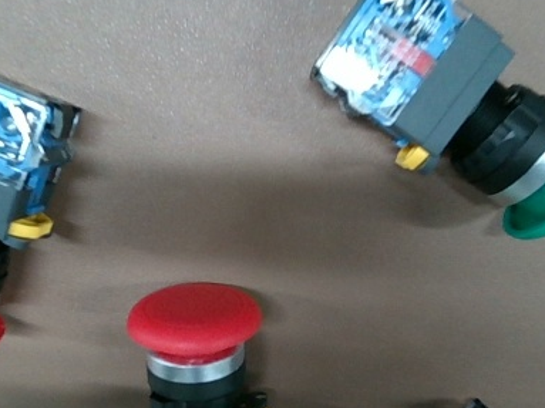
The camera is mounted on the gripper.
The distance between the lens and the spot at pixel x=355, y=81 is 0.14 meters.
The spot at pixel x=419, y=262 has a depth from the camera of 0.18 meters.
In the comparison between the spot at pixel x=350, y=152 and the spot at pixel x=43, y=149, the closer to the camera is the spot at pixel x=43, y=149.
